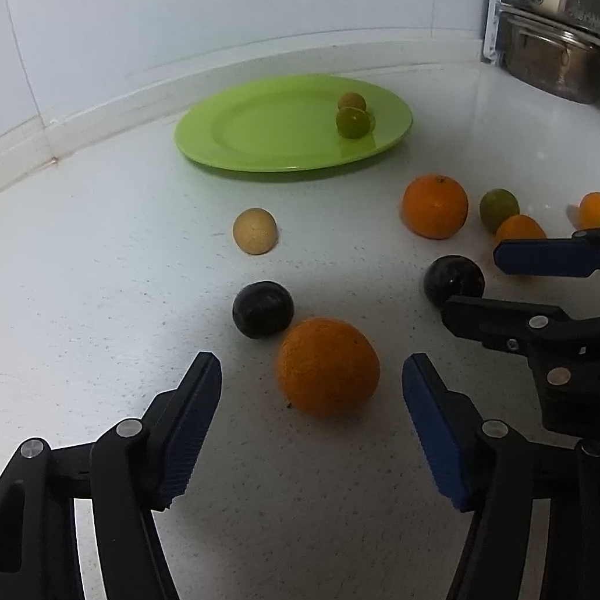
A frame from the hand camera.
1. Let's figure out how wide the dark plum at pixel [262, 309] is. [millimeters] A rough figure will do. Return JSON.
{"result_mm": 28}
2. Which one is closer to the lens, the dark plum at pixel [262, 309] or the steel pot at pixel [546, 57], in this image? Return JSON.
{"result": "dark plum"}
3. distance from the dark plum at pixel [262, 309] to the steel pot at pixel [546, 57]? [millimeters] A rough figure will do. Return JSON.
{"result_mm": 574}
